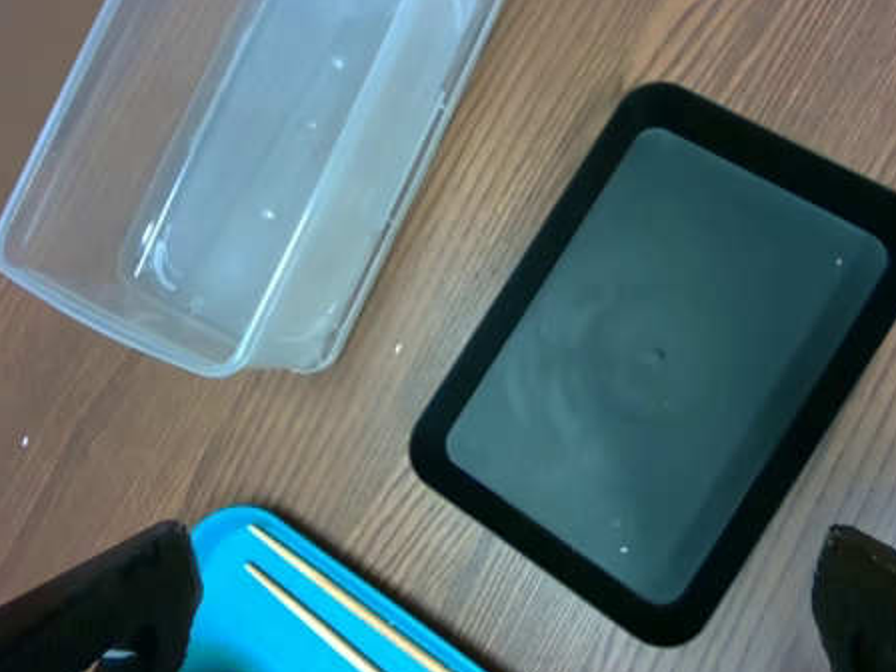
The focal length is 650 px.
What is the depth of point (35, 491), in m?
0.47
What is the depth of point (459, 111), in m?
0.44
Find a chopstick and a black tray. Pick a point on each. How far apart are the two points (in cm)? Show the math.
Chopstick: pixel (275, 545), depth: about 41.6 cm
Black tray: pixel (719, 301), depth: about 38.4 cm
Gap across the image: about 31.6 cm
Depth gap = 41.6 - 38.4 = 3.2 cm
Total distance = sqrt(gap across the image^2 + depth gap^2) = sqrt(31.6^2 + 3.2^2) = 31.8 cm
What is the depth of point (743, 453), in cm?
37.0
